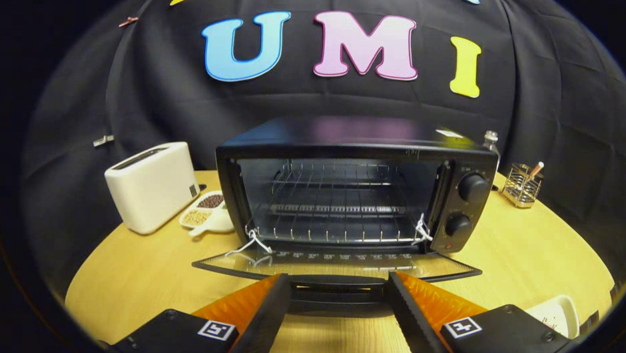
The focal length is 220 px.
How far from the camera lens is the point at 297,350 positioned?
0.522 ft

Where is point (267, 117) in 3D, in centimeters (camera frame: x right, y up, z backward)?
(-15.4, 22.5, -68.9)

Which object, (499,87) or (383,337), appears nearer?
(383,337)

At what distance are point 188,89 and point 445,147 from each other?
0.81 meters

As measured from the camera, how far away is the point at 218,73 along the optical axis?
24.42 inches

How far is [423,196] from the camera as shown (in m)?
0.26

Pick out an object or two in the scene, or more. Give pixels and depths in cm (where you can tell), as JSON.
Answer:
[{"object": "wire rack", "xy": [331, 210]}, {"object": "wire holder", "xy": [521, 185]}, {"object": "door handle", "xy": [338, 285]}, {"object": "white toaster", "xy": [152, 185], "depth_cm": 34.1}, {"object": "black toaster oven", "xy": [357, 187]}]

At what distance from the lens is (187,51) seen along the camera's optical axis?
573 millimetres

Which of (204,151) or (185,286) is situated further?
(204,151)

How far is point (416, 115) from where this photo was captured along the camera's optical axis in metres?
0.68

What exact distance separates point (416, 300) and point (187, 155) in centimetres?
50.7

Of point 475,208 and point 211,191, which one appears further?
point 211,191

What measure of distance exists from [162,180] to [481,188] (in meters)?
0.52

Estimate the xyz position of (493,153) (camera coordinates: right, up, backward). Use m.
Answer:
(0.201, 0.035, -0.184)

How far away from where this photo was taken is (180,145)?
417mm

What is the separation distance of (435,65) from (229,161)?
77.1cm

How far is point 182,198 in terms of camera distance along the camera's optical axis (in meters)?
0.43

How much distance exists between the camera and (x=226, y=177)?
236mm
